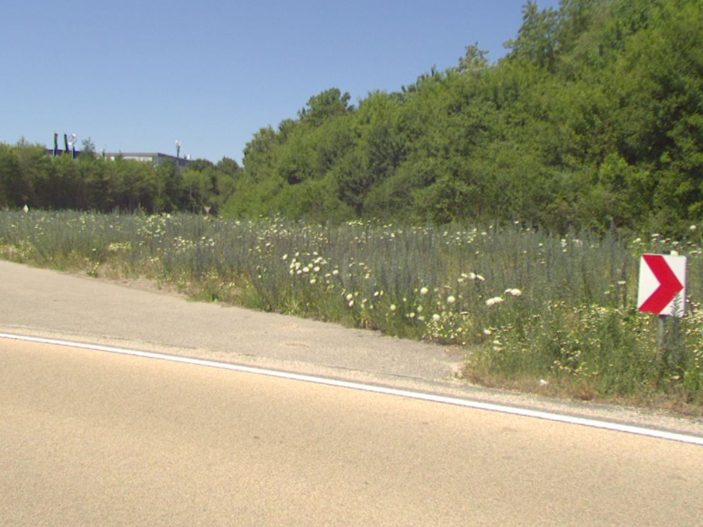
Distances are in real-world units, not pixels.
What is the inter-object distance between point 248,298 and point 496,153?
3089 cm

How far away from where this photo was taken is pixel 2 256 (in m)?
23.8

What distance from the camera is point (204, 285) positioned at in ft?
46.6

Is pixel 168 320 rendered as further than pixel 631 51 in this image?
No

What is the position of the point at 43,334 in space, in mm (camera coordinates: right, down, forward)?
(-3930, 886, 9282)

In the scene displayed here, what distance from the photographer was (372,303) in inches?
387

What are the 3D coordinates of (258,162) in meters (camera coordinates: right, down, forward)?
(-9.96, -10.37, 78.39)

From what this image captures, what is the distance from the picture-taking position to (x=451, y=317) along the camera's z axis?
375 inches

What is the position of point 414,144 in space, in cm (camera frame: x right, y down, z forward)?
(391, -740, 4758)

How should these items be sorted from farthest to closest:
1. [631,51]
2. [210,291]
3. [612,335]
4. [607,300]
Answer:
[631,51], [210,291], [607,300], [612,335]

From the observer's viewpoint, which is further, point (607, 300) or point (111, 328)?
point (111, 328)

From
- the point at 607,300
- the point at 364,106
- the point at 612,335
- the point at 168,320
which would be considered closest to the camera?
the point at 612,335

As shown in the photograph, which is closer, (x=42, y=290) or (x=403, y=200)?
(x=42, y=290)

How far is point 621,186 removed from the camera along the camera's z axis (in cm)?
3409

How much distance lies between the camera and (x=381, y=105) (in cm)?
6041

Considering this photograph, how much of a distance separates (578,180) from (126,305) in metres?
26.8

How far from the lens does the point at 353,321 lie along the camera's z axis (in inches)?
400

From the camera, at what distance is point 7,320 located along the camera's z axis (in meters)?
10.6

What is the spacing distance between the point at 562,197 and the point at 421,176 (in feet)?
32.1

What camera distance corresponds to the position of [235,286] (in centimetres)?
1289

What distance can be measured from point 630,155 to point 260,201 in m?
35.5

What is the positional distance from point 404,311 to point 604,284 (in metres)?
2.35

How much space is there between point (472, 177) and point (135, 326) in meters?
32.7
